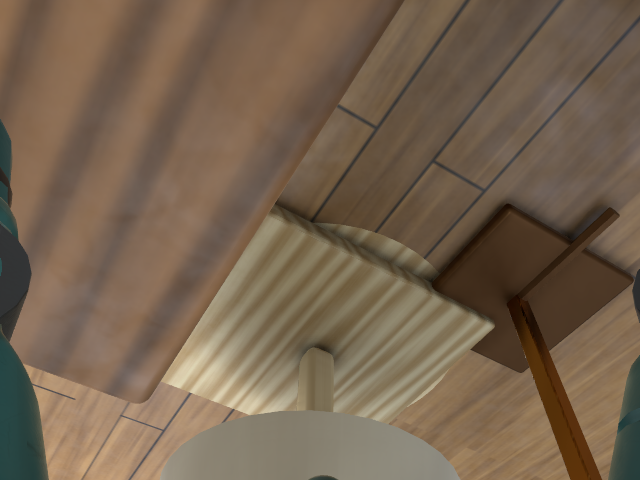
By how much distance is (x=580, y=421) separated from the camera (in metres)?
1.52

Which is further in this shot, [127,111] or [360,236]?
[360,236]

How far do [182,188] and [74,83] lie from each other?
68mm

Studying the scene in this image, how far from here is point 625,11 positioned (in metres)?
0.90

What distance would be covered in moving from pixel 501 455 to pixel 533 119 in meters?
1.06

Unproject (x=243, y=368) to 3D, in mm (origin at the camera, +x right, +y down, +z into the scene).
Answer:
(-188, 316, 1354)

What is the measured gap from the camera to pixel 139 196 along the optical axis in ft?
0.93

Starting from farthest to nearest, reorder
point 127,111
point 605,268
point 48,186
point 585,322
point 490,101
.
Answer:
point 585,322 > point 605,268 > point 490,101 > point 48,186 > point 127,111

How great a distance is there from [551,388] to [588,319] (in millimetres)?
366

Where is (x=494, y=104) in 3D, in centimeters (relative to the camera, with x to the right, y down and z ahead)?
(31.6, -24.5, 99.6)

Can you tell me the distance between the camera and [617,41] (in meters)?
0.93

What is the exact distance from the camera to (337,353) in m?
1.31

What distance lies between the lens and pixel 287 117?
256mm

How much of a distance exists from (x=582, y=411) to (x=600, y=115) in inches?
34.29

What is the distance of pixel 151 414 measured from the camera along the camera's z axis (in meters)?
1.55

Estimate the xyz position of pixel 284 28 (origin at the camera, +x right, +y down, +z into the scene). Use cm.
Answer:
(-1.5, -9.0, 23.3)

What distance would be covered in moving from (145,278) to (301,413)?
596mm

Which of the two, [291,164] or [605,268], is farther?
[605,268]

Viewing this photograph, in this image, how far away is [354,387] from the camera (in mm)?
1384

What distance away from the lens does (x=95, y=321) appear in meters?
0.34

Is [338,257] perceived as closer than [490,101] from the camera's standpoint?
No

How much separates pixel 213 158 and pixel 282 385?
1.19 meters

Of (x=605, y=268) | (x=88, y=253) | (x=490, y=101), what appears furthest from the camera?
(x=605, y=268)
